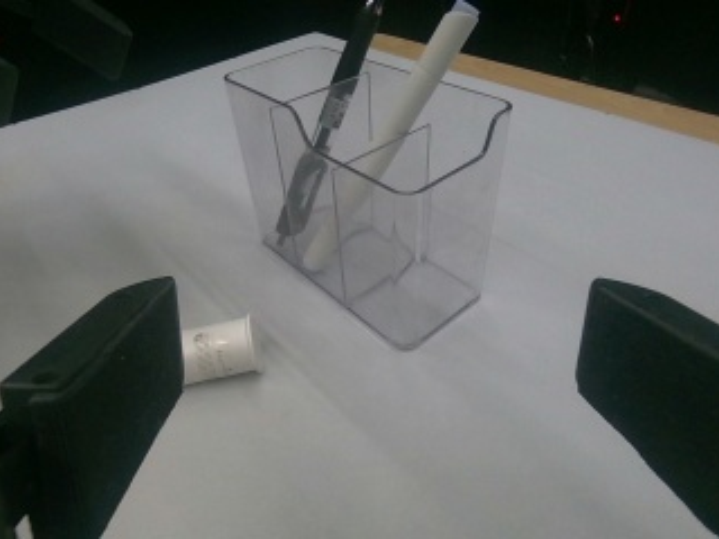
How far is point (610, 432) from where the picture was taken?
195 millimetres

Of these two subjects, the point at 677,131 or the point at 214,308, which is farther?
the point at 677,131

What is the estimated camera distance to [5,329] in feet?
0.817

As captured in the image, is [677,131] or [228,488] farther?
[677,131]

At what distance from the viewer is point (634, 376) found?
8.4 cm

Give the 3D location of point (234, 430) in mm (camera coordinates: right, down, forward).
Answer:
(-52, 67, 200)

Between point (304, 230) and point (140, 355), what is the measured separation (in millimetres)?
173

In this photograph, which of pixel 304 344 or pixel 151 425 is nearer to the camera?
pixel 151 425

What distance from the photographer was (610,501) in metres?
0.174

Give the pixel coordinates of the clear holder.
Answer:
[392,203]

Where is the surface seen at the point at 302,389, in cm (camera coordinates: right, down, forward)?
(-2.6, 5.3, 21.5)

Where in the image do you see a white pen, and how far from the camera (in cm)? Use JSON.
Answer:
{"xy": [392, 147], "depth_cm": 21.8}

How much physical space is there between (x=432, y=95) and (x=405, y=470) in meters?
0.158

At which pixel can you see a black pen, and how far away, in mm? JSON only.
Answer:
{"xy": [331, 117], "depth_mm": 239}

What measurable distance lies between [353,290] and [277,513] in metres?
0.102

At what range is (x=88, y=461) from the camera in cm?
6.0

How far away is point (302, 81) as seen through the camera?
26.3 cm

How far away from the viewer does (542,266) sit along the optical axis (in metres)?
0.272

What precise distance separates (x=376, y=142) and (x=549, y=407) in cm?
13.6

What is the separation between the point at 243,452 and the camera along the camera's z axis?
0.192m
